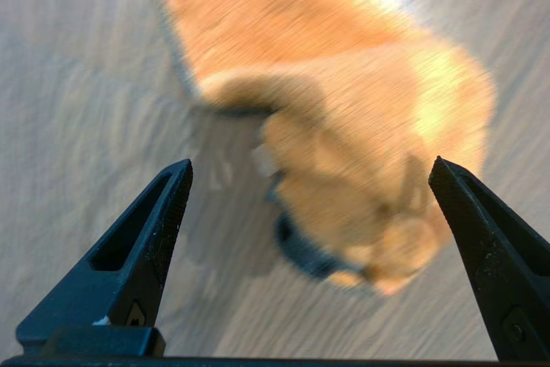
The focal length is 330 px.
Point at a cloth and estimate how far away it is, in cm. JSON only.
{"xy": [375, 92], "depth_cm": 13.8}
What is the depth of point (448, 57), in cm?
14.6
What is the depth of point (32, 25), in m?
0.169
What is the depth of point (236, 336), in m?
0.234
